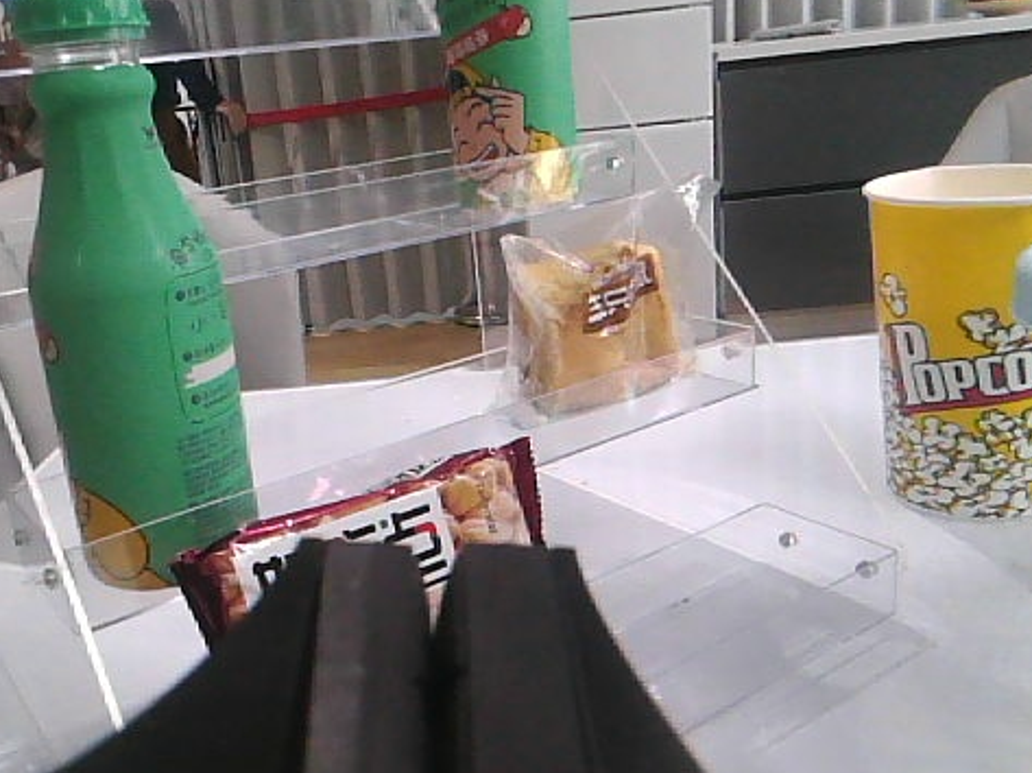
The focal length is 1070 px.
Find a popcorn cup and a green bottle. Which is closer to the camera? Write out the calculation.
Popcorn cup: at (972, 339), depth ≈ 54.7 cm
Green bottle: at (132, 293), depth ≈ 35.5 cm
Depths: 35.5 < 54.7
Closer to the camera: green bottle
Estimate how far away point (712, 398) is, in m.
0.520
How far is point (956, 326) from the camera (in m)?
0.550
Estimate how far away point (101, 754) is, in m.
0.074
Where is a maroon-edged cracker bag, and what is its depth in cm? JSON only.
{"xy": [396, 520], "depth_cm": 37.7}
